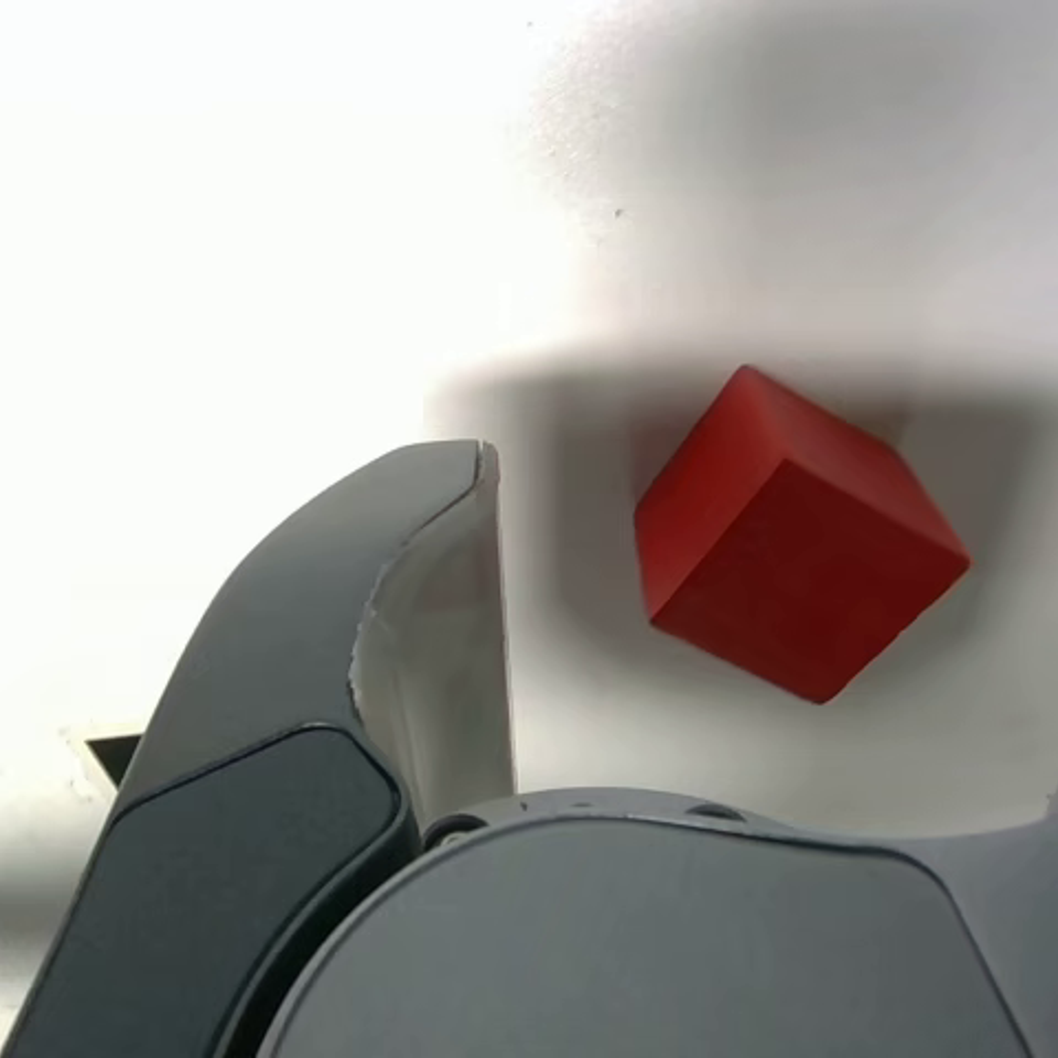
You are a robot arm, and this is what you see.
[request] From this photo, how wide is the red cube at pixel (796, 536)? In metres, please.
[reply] About 0.055 m.
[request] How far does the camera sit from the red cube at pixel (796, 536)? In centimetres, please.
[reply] 14.5 cm from the camera.
